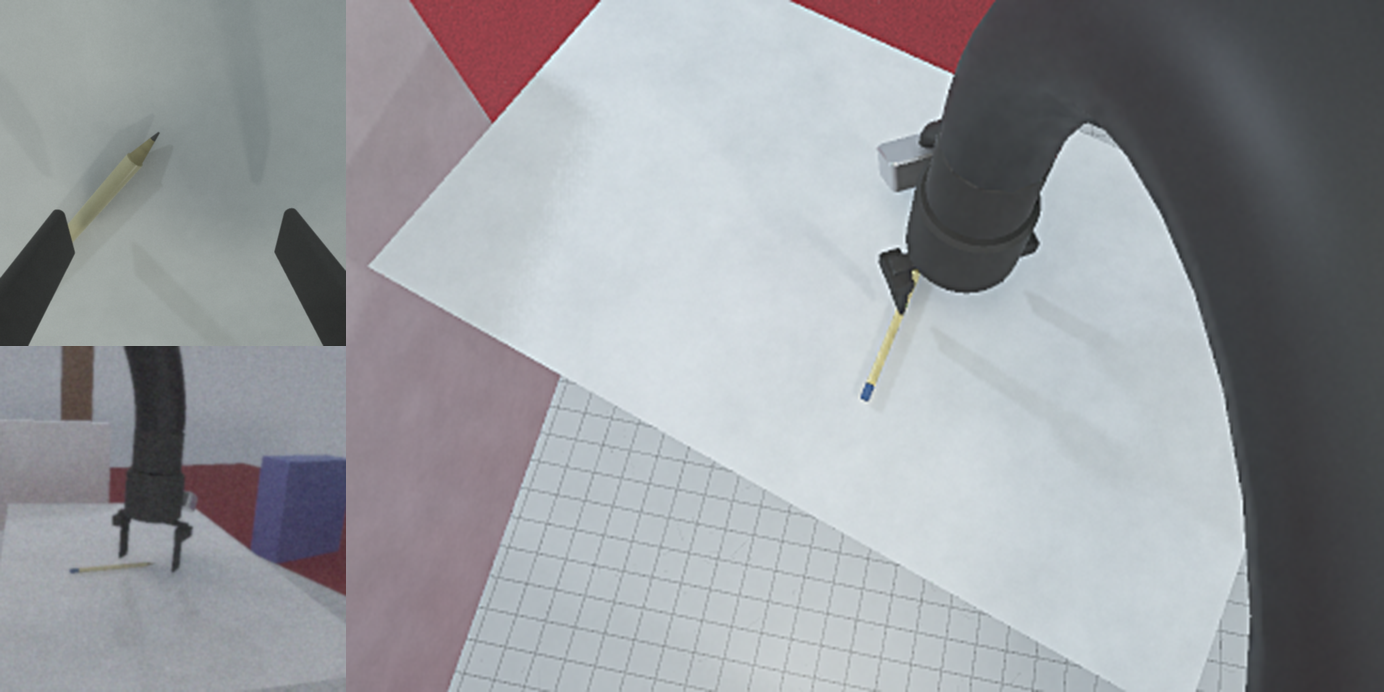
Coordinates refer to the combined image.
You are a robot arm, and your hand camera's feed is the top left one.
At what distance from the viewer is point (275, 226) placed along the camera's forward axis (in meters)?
0.103

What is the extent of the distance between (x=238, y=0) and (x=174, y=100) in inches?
1.33

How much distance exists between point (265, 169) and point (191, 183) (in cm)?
3.0

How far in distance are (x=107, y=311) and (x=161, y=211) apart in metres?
0.078

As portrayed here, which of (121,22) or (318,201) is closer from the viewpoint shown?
(121,22)

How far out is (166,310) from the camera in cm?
13.1

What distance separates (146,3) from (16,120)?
61mm

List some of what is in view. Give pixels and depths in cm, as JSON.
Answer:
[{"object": "pen", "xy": [110, 188], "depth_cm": 8.8}]

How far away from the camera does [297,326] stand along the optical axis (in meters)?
0.135

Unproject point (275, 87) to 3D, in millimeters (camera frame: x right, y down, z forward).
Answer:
(34, -29, 78)

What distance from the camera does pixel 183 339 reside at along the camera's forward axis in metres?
0.144

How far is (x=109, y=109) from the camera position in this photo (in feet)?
0.270

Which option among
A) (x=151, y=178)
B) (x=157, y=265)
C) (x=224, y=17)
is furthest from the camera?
(x=157, y=265)

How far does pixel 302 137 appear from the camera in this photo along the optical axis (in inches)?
3.34

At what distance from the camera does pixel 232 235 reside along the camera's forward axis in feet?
0.348

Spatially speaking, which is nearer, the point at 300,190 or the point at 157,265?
the point at 300,190

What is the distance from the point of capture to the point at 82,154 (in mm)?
90

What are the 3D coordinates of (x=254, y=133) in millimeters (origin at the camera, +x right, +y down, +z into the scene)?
(30, -14, 85)
